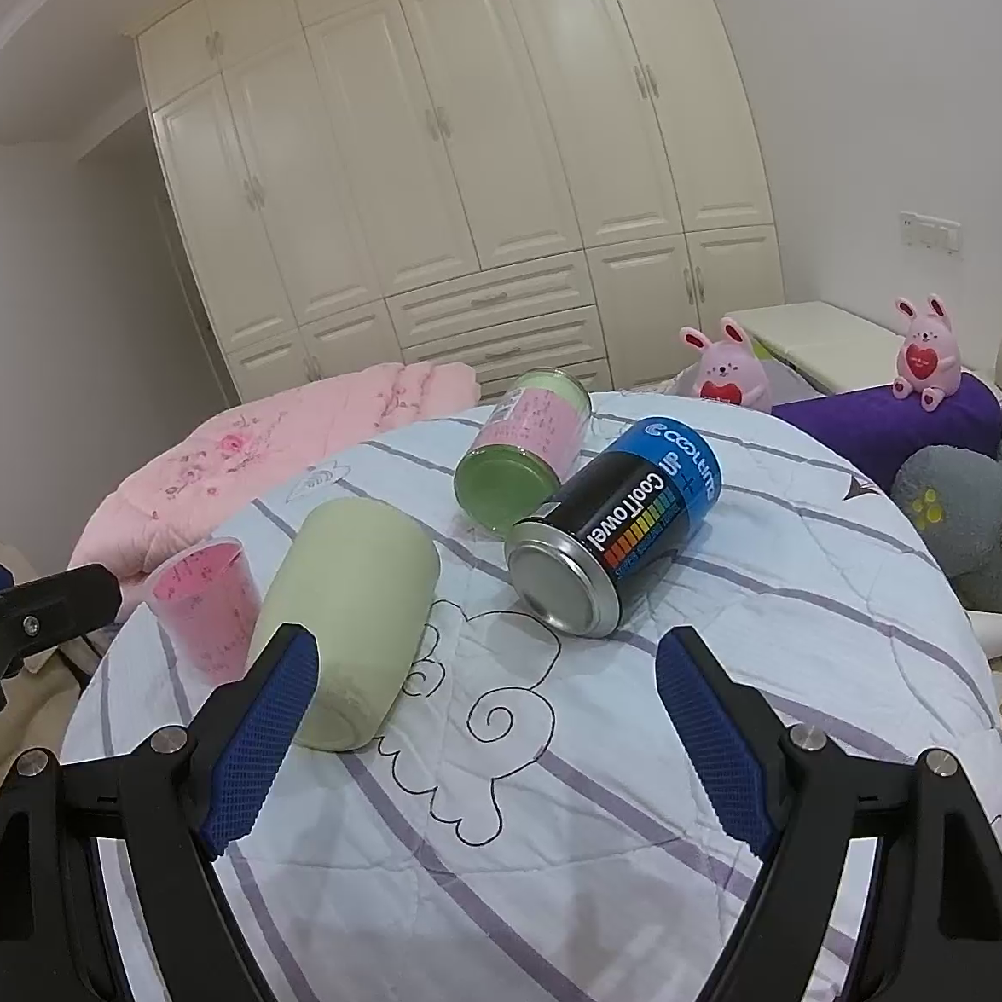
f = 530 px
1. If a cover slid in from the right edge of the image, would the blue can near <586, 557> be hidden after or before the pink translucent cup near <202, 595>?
before
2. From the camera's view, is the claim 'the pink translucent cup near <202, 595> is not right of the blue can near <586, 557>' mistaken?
no
